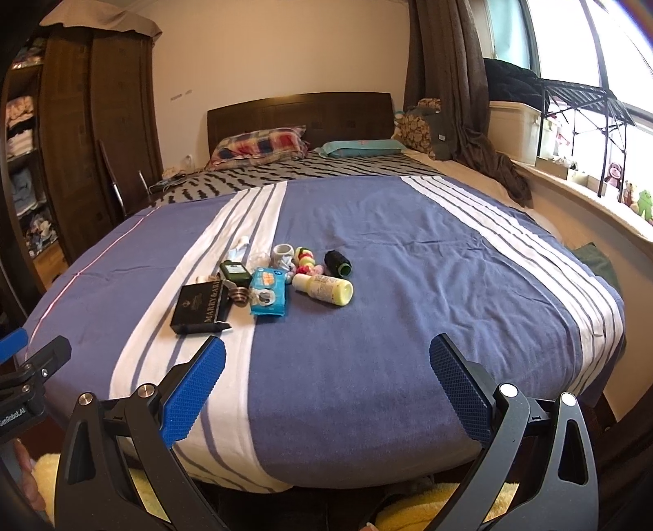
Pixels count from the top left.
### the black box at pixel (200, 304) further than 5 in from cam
Yes

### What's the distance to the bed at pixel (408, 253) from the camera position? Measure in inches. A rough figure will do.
17 in

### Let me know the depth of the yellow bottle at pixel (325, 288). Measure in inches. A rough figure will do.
12 in

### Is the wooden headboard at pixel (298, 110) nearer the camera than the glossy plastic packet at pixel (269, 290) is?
No

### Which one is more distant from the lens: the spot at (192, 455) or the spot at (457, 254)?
The spot at (457, 254)

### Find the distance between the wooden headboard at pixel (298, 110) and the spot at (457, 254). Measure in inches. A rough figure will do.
69 in

